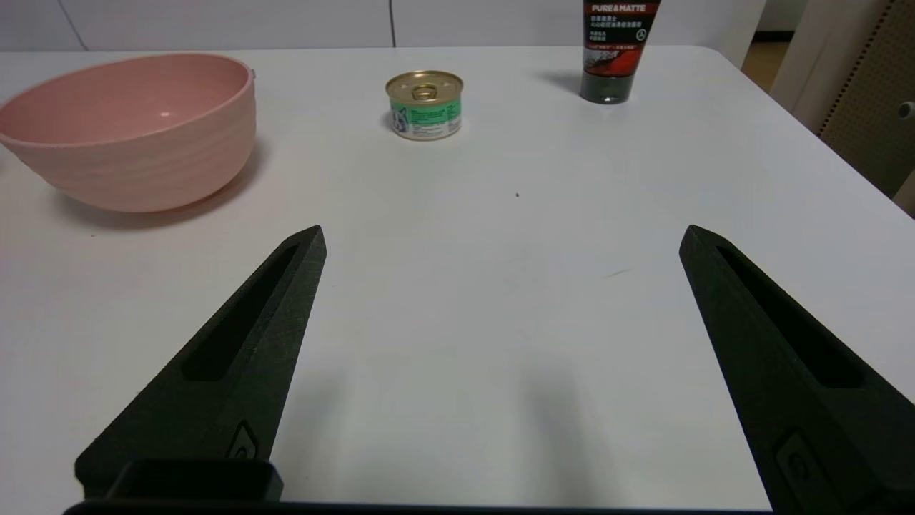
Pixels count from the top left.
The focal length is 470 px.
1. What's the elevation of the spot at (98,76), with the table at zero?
roughly 6.7 cm
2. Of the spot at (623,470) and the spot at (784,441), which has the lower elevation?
the spot at (623,470)
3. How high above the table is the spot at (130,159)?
roughly 5.8 cm
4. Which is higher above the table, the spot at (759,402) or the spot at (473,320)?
the spot at (759,402)
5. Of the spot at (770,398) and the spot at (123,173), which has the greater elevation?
the spot at (770,398)
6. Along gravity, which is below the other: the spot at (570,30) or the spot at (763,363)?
the spot at (570,30)
